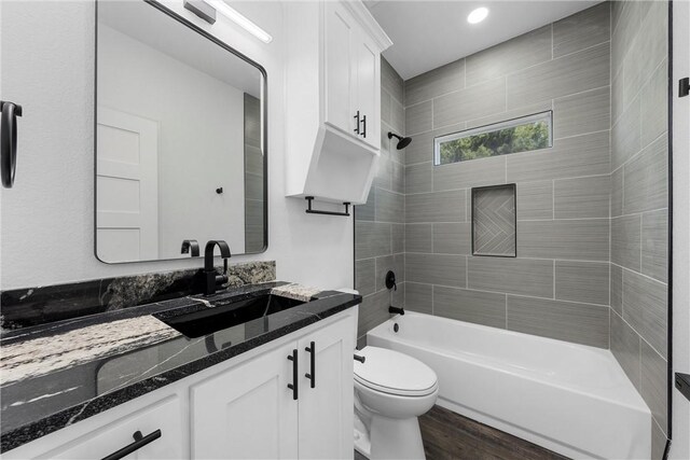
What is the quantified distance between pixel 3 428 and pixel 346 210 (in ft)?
5.60

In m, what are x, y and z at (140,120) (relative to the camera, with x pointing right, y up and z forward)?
(-0.79, 0.42, 1.06)

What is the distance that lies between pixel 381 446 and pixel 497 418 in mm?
806

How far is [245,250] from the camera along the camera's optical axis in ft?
4.56

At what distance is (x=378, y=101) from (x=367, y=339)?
1.82m

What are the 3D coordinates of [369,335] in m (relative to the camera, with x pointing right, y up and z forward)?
(0.20, -0.87, 2.27)

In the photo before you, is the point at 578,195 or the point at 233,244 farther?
the point at 578,195

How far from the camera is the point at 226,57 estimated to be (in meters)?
1.33

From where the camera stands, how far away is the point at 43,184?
83cm

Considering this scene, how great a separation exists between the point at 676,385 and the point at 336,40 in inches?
82.0

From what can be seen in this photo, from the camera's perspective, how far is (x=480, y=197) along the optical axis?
249 centimetres

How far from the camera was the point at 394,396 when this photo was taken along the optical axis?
141cm

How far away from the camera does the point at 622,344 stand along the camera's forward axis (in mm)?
1693

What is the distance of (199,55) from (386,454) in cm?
221

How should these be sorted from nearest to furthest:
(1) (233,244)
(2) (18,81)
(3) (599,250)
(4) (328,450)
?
(2) (18,81) → (4) (328,450) → (1) (233,244) → (3) (599,250)

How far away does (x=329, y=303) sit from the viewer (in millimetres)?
1074

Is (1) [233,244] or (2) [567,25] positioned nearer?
(1) [233,244]

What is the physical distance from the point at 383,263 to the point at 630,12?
223 cm

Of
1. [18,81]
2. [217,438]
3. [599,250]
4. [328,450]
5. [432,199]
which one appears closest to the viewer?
[217,438]

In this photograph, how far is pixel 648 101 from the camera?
133 cm

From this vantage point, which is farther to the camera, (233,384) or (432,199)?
(432,199)

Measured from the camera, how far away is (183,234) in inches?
46.1

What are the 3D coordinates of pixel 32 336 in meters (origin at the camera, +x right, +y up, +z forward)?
(-0.82, -0.28, 0.72)
